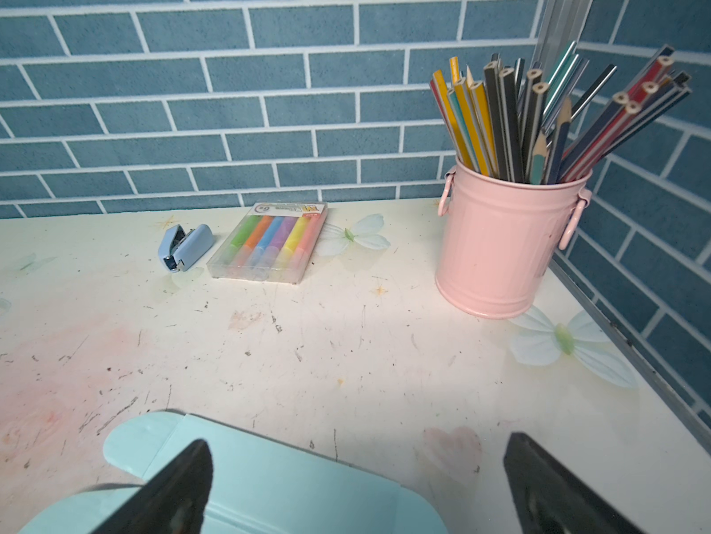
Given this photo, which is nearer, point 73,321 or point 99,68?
point 73,321

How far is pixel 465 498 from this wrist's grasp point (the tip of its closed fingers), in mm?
120

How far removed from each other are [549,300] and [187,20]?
0.491 metres

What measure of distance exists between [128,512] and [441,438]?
176 mm

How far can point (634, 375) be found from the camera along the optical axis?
22.8 cm

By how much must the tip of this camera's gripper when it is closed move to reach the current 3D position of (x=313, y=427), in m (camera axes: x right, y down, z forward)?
(-0.027, 0.047, 0.107)

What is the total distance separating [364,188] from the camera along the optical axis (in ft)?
1.599

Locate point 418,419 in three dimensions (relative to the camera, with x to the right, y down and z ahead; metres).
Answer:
(0.043, 0.097, 0.202)

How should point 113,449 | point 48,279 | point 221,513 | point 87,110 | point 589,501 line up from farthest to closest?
point 87,110 → point 48,279 → point 113,449 → point 221,513 → point 589,501

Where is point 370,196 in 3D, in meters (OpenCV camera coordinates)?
(0.025, -0.106, 0.495)

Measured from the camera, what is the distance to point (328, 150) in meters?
0.451

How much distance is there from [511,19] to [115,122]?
527 mm

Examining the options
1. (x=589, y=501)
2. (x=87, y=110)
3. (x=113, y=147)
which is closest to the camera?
(x=589, y=501)

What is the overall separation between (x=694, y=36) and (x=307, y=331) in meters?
0.381

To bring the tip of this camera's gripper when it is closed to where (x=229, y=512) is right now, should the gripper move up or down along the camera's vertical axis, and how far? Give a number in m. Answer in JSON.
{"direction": "down", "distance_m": 0.074}

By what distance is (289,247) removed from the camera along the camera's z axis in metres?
0.336

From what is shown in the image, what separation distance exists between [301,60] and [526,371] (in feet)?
1.336

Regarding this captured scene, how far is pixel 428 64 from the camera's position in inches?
15.70

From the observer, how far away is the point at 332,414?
8.11 inches

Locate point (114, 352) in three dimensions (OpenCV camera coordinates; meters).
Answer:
(-0.205, 0.068, 0.252)

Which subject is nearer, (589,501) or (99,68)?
(589,501)

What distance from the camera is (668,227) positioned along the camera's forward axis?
0.879 ft

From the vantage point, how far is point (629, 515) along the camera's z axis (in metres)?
0.160

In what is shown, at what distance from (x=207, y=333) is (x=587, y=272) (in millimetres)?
422

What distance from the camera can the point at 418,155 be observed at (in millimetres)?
463

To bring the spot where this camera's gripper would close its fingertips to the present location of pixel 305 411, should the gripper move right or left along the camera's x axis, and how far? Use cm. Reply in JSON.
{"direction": "left", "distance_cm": 3.3}

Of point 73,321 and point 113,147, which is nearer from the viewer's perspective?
point 73,321
